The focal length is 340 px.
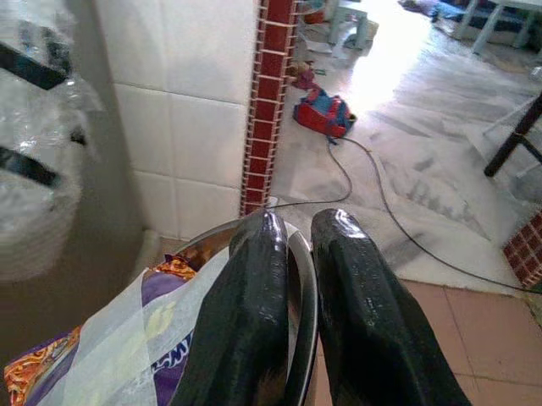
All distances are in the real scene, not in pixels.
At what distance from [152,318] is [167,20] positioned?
0.635 meters

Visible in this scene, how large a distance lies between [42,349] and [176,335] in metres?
0.100

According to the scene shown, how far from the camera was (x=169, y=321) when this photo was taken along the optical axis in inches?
5.14

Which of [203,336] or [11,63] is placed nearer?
[203,336]

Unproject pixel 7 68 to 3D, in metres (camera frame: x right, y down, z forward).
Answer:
(-0.182, -0.091, 0.233)

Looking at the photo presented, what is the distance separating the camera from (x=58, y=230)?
33.9 centimetres

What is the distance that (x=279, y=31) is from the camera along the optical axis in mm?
617

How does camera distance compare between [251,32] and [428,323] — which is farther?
[251,32]

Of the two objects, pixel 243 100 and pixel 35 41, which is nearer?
pixel 35 41

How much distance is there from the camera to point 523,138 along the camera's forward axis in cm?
134.3

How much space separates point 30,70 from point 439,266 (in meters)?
1.143

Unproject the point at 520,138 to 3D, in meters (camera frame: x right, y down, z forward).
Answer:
(0.989, -0.249, 1.353)

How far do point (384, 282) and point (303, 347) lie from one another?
0.075ft

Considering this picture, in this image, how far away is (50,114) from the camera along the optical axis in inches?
11.10

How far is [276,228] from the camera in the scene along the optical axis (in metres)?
0.083

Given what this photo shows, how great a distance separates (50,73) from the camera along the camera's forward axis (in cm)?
25.6

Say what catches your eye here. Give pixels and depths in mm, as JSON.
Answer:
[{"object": "metal bowl", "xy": [303, 278], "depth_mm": 89}]

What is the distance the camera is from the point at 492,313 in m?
0.986
